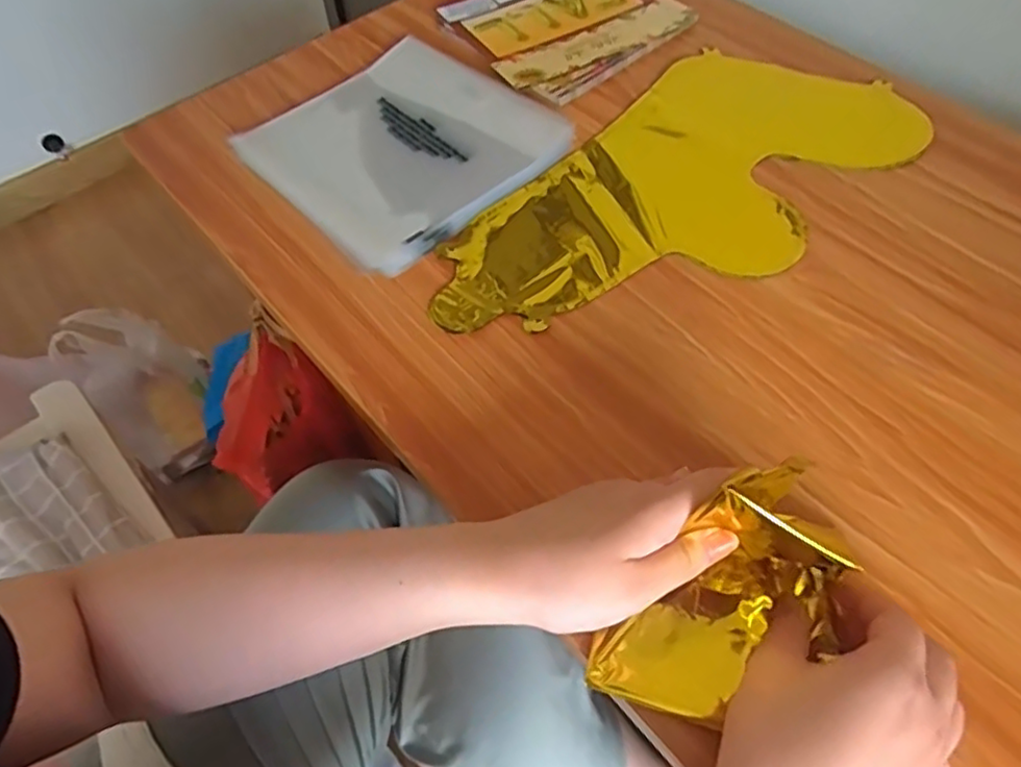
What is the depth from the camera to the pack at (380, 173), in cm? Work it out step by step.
Opposite edges: (230, 143), (572, 127)
Actual size parallel to the image plane ≈ 28.4 cm
Size in the image = sqrt((572 - 230)^2 + (143 - 127)^2) = 342 px
Focal length ≈ 680 px
Distance from the camera = focal length * actual size / size in the image = 680 * 28.4 / 342 = 56.5 cm
